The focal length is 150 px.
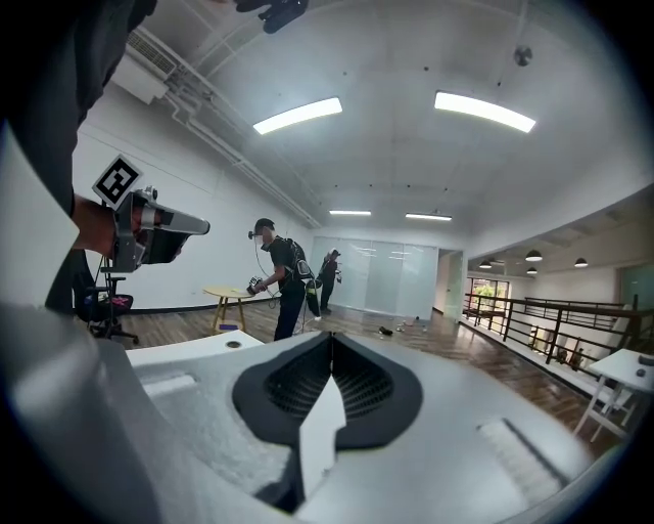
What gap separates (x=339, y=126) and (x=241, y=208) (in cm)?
229.8

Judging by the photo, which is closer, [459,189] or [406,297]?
[459,189]

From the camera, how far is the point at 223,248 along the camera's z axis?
2414mm

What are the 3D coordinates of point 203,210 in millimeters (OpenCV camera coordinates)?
(-2053, -816, 1978)

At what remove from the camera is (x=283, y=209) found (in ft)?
12.468

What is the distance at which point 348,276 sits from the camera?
4.706 meters

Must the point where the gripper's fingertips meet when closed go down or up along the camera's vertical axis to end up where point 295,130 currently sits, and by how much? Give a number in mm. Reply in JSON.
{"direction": "up", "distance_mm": 2381}

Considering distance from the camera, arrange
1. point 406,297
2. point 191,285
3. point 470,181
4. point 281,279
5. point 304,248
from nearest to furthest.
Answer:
point 281,279, point 191,285, point 470,181, point 406,297, point 304,248

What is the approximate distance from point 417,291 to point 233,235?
4.646 m

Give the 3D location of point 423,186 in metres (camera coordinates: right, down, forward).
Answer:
(2.172, -1.821, 3.260)

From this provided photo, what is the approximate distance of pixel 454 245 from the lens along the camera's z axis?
3.839 meters

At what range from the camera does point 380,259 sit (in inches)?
176.38

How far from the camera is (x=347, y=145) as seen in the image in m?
2.525

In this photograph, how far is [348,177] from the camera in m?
3.533

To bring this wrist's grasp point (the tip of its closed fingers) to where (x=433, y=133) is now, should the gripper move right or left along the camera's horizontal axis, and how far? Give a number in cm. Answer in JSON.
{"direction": "right", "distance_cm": 160.3}

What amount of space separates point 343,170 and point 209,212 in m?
2.866

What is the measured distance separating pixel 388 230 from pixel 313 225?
243.0 centimetres

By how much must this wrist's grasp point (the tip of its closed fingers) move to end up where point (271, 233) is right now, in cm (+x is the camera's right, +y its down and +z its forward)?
(-59.5, -32.4, 132.0)

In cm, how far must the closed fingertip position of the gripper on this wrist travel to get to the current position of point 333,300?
477.9

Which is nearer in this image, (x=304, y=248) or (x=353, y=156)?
(x=353, y=156)

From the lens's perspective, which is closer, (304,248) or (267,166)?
(267,166)

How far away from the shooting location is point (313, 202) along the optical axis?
4459mm

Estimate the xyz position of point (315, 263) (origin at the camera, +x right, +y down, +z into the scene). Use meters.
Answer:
(-0.612, 0.053, 5.106)

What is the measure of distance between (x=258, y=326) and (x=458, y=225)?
5533 millimetres

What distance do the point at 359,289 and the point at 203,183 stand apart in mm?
4382

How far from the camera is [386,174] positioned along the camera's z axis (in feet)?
10.358

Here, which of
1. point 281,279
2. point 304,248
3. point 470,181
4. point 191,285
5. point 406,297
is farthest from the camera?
point 304,248
